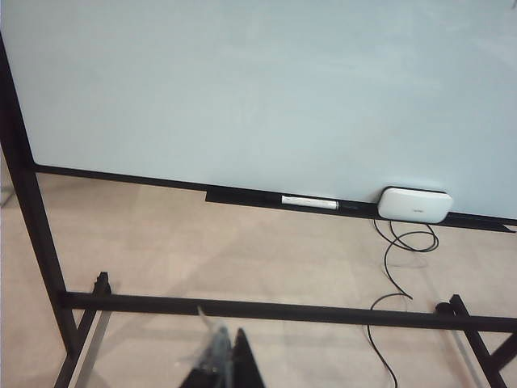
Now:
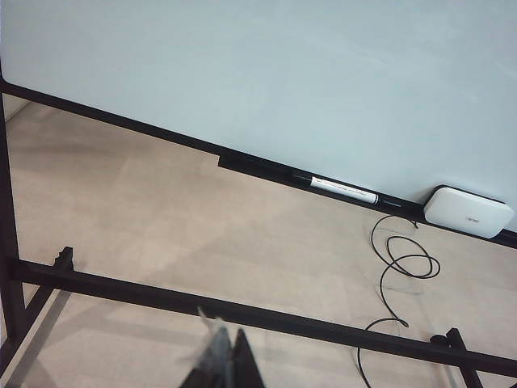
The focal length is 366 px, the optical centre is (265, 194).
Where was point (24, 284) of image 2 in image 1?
[73, 310]
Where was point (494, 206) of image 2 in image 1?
[434, 197]
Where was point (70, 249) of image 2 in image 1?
[105, 273]
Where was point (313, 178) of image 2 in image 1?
[283, 197]
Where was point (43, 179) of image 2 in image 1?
[72, 214]
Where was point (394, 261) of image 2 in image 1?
[397, 238]
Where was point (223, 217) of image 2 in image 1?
[234, 223]
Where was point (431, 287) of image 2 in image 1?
[434, 258]
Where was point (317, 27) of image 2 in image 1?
[259, 91]
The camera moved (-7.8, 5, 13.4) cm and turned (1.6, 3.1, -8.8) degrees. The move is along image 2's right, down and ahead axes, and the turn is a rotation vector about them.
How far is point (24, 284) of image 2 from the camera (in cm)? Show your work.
Same point in image 1: (73, 310)
Lens distortion: small
Corrected for the turn = (73, 310) rotated by (-1.6, -3.1, 8.8) degrees = (28, 292)
Shift in y = 292 − 284 = 8 px, too small to triangulate
Depth by eye ≈ 93.5 cm
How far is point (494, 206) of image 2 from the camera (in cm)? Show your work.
Same point in image 1: (434, 197)
Lens distortion: small
Corrected for the turn = (434, 197) rotated by (-1.6, -3.1, 8.8) degrees = (408, 231)
Shift in x = 408 − 494 = -86 px
Pixels from centre = 408 − 265 = 143 px
Depth = (focal length × move right − pixels from centre × move ahead) ÷ shift = (366 × (-7.8) − 143 × 13.4) ÷ (-86) = (-2854.8 − 1916.2) ÷ (-86) = -4771 ÷ (-86) = 55.5 cm
